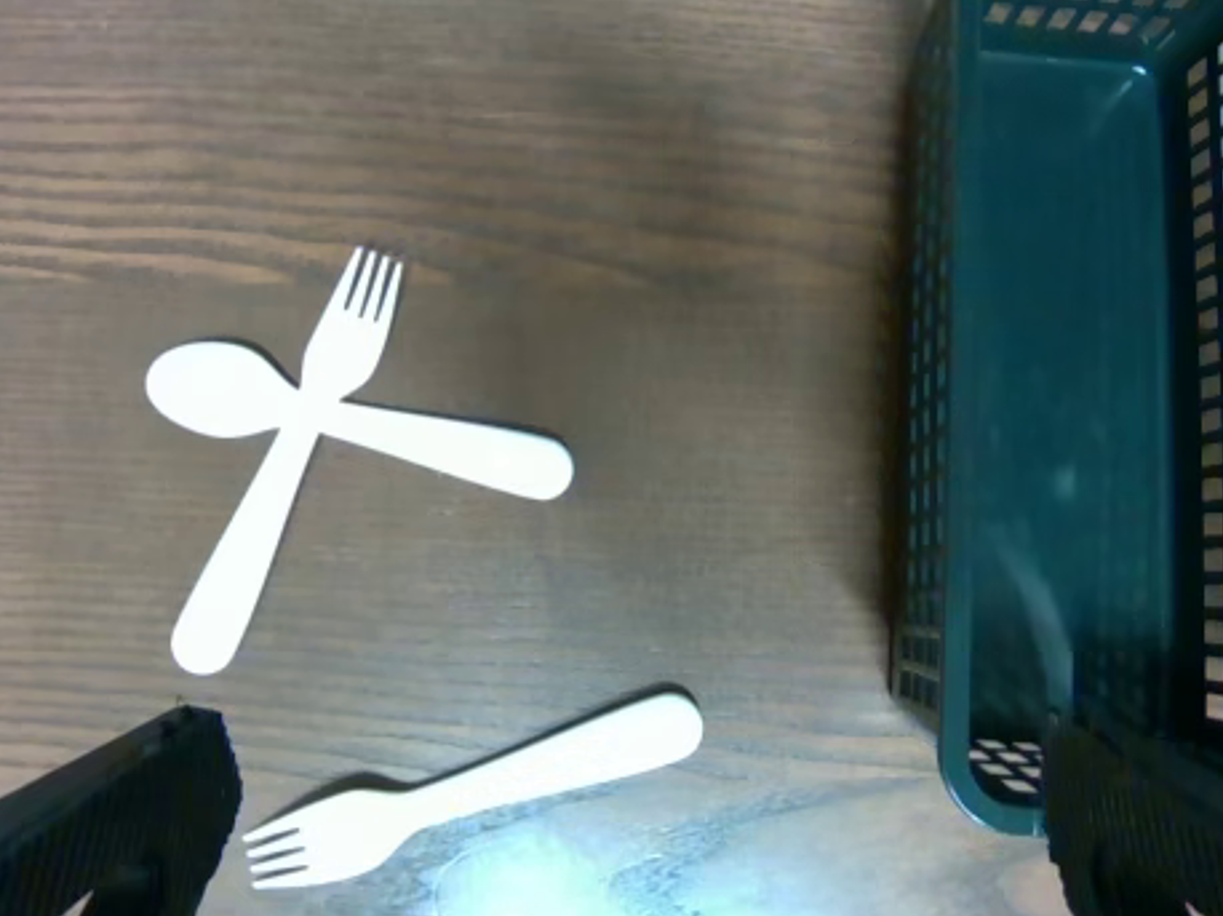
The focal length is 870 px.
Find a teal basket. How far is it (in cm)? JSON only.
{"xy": [1157, 570], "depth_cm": 31.6}
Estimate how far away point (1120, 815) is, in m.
0.077
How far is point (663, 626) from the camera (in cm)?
30.9
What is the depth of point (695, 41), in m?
0.350
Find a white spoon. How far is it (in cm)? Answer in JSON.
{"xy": [220, 391], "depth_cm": 31.8}
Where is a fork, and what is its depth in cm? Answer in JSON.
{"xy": [337, 837], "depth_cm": 29.3}
